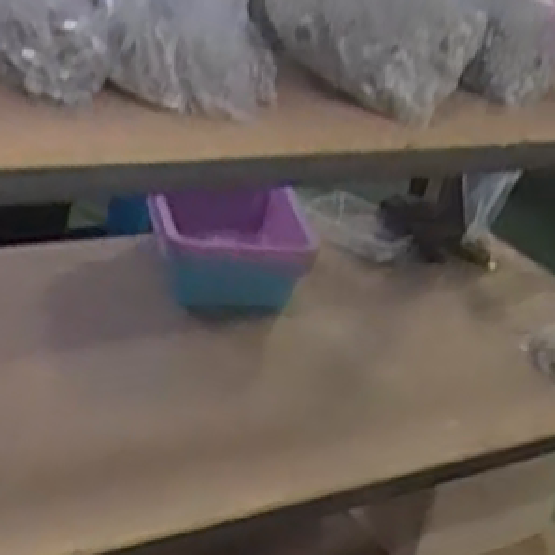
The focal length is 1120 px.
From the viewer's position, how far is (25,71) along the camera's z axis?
93.9 centimetres

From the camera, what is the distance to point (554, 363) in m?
1.394

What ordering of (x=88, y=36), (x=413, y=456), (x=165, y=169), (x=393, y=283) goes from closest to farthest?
1. (x=165, y=169)
2. (x=88, y=36)
3. (x=413, y=456)
4. (x=393, y=283)

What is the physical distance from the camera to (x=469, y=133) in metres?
1.003

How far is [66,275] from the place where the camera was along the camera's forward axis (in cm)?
140.5

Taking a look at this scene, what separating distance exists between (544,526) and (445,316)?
443 millimetres

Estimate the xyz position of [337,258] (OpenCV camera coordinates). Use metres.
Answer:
(0.085, -0.026, 1.594)

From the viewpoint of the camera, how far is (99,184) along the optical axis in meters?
0.830

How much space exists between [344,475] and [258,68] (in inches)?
16.41

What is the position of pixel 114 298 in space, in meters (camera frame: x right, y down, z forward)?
(-0.199, 0.026, 1.391)

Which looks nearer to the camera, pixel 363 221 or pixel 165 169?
pixel 165 169

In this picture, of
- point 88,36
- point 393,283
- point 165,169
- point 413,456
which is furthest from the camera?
point 393,283

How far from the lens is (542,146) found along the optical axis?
3.388 feet

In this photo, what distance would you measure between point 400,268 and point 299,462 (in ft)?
1.714

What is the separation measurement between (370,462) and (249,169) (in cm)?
40.0

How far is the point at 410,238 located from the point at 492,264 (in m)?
0.133

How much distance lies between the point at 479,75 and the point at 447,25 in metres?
0.090

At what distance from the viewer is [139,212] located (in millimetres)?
1465

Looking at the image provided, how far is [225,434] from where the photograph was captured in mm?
1161

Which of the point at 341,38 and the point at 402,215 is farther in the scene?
the point at 402,215

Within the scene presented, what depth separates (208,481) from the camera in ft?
3.597

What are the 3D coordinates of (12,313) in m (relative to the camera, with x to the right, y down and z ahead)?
(-0.321, 0.044, 1.381)
